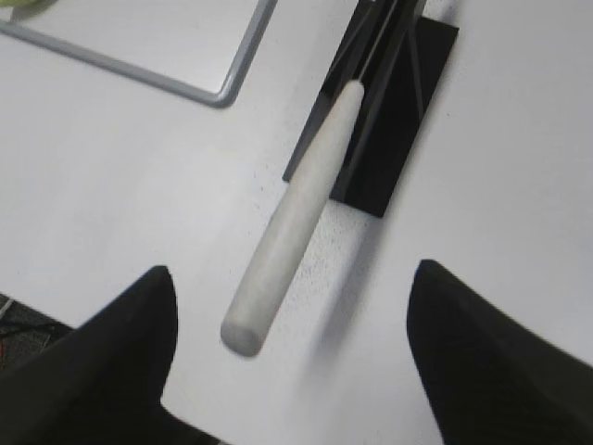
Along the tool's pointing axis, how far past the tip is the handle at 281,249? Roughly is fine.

6 cm

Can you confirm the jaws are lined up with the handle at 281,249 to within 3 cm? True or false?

True

